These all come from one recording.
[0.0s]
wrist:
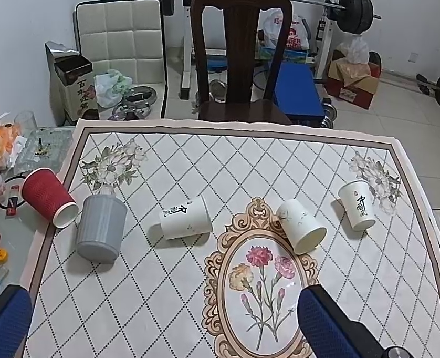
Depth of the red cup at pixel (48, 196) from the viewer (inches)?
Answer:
21.8
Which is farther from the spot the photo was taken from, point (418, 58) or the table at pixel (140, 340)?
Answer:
point (418, 58)
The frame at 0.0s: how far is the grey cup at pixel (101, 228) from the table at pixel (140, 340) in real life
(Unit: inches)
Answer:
8.0
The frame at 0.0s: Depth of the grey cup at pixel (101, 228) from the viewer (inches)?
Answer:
20.2
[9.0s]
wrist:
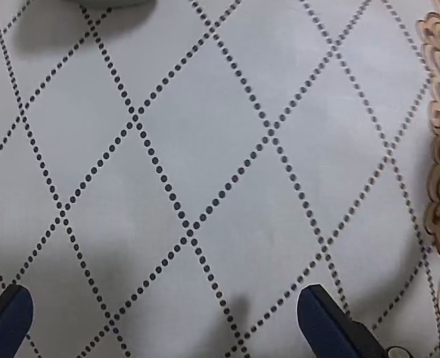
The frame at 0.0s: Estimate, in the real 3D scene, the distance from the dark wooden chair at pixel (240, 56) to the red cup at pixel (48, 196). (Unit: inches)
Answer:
40.2
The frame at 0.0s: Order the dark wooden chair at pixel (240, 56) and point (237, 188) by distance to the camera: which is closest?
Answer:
point (237, 188)
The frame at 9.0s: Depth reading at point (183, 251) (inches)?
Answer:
6.0
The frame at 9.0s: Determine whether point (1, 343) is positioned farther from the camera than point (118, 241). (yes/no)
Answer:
no
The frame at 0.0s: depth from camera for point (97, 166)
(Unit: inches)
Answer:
27.6
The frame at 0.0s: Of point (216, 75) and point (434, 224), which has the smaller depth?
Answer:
point (434, 224)
